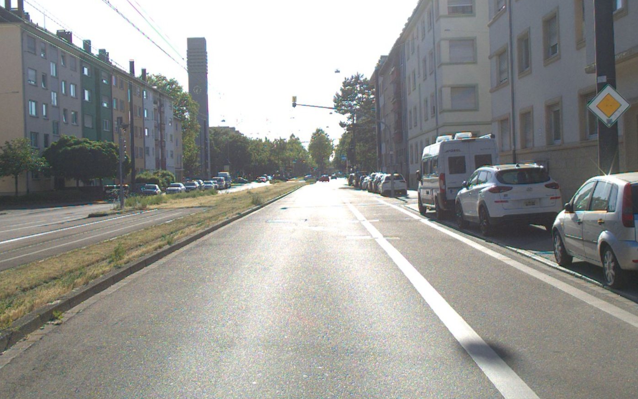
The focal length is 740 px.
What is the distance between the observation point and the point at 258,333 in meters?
7.22

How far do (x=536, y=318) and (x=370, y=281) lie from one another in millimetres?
3210

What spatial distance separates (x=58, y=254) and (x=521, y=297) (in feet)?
32.5

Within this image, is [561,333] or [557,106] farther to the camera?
[557,106]

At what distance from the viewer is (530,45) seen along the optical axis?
29508 millimetres

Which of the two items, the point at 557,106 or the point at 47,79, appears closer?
the point at 557,106

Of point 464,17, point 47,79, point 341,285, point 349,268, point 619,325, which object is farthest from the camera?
point 47,79

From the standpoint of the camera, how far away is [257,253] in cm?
1478

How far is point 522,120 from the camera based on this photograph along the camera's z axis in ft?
103

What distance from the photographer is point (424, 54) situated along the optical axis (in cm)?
5898

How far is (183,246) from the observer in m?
16.0

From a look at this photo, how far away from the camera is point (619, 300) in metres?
9.29

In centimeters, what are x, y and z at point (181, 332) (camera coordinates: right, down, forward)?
(-133, 123, 723)

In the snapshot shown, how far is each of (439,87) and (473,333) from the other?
153ft

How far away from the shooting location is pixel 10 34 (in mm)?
65817

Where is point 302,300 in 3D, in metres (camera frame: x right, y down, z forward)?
(-0.20, 1.18, 9.16)

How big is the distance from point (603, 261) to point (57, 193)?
204 ft

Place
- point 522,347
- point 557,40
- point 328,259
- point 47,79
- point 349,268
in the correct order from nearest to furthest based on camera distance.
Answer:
point 522,347 → point 349,268 → point 328,259 → point 557,40 → point 47,79

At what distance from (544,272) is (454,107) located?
4039 cm

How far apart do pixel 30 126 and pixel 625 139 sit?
58184 millimetres

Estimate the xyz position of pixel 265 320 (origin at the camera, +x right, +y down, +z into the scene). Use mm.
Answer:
(-561, 1216, 7840)

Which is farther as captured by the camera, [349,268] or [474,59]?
[474,59]

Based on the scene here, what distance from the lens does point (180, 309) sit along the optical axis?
849cm
